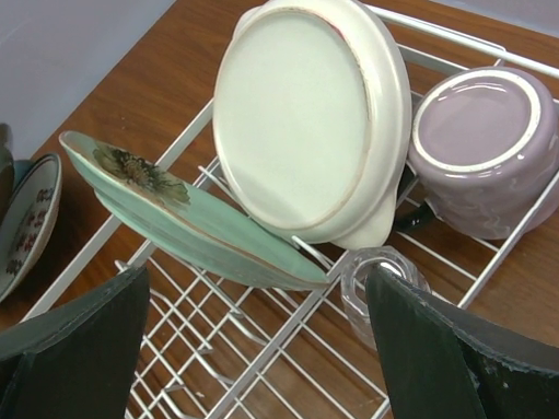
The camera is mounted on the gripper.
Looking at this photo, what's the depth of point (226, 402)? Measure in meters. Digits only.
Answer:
0.337
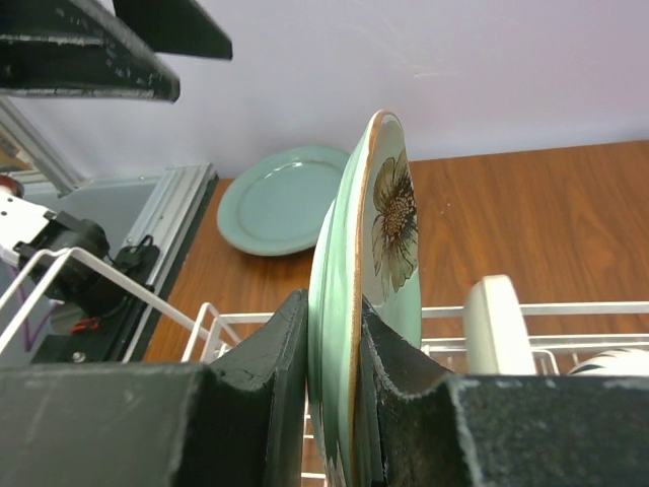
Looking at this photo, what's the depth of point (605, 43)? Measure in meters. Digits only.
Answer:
0.490
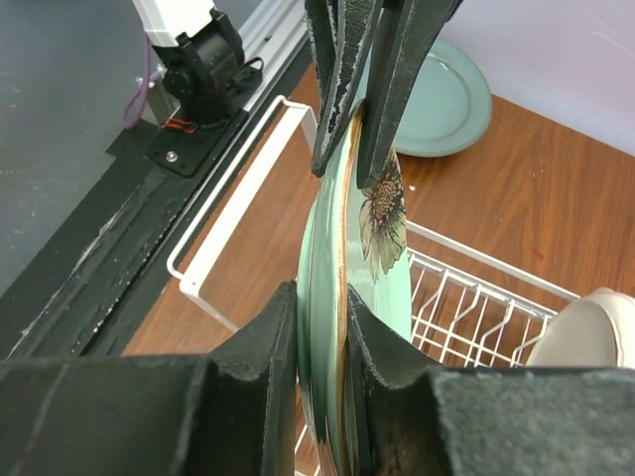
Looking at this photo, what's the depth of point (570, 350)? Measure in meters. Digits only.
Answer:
0.327
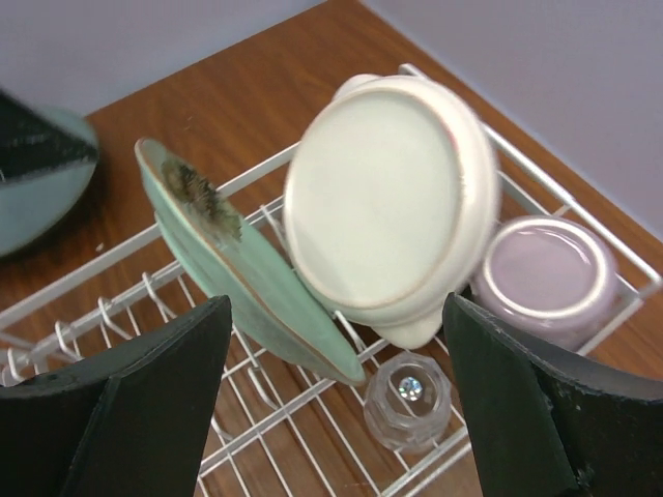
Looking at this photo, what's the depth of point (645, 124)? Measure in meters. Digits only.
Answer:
0.360
